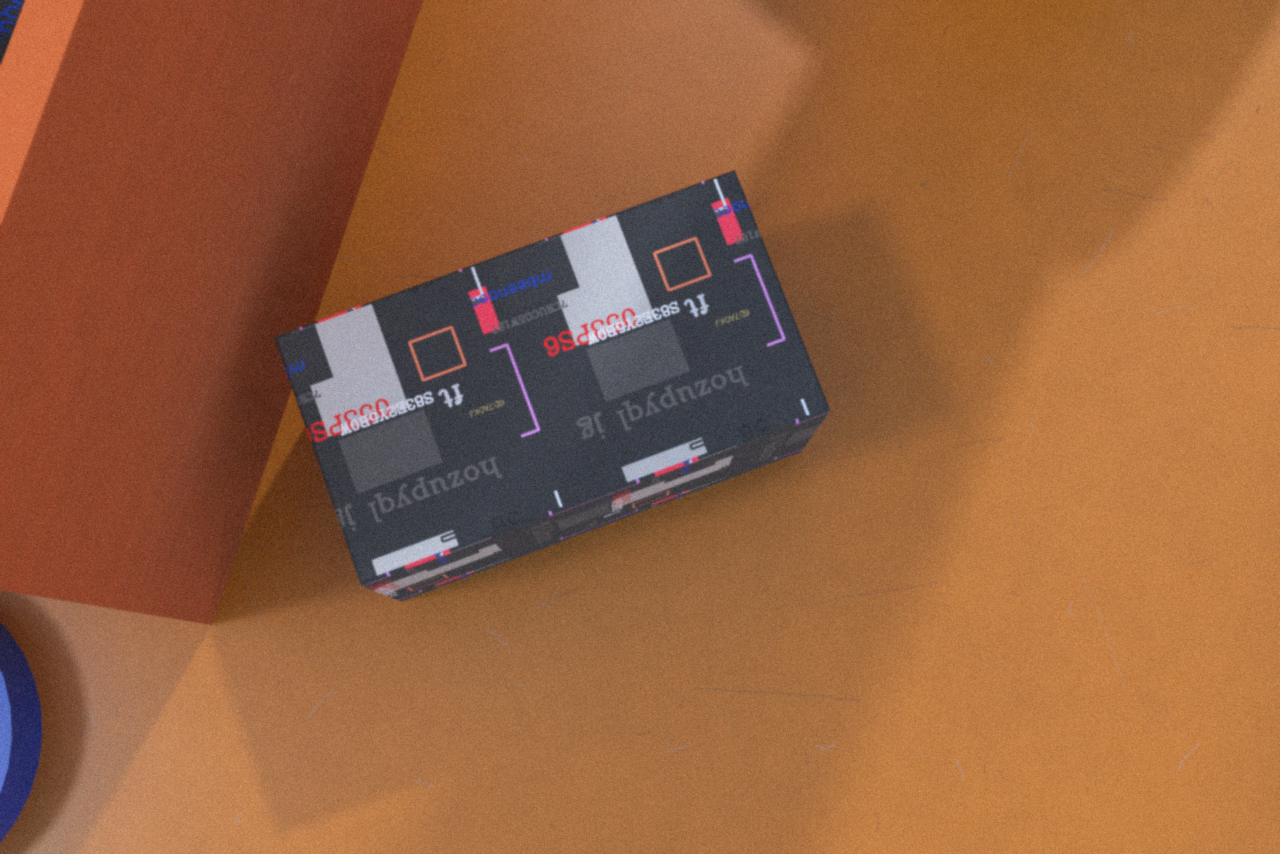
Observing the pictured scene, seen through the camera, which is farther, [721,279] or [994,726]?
[994,726]

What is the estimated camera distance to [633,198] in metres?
0.51

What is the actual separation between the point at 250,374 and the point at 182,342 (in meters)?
0.06

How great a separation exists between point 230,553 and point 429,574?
7.0cm

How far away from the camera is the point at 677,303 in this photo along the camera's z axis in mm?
424

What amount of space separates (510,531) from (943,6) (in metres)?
0.22

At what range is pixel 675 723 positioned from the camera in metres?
0.48

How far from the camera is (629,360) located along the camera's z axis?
1.384 feet

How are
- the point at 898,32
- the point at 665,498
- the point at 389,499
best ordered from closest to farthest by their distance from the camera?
the point at 389,499 → the point at 665,498 → the point at 898,32

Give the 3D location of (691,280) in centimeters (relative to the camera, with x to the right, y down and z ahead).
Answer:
(1.3, -3.6, 42.5)

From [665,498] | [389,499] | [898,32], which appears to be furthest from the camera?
[898,32]

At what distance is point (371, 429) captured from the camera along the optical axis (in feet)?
1.38

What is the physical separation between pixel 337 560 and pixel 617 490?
0.356ft

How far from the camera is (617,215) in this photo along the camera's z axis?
0.43m

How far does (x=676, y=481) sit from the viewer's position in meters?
0.45

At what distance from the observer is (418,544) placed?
415mm

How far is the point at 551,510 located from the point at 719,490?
88 millimetres

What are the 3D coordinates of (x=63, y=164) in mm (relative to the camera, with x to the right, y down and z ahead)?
(-98, -45, 294)

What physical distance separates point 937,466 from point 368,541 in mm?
171

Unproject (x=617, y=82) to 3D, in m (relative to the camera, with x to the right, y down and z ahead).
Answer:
(-0.007, -0.102, 0.511)

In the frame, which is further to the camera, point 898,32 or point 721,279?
point 898,32

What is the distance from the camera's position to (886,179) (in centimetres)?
50.7
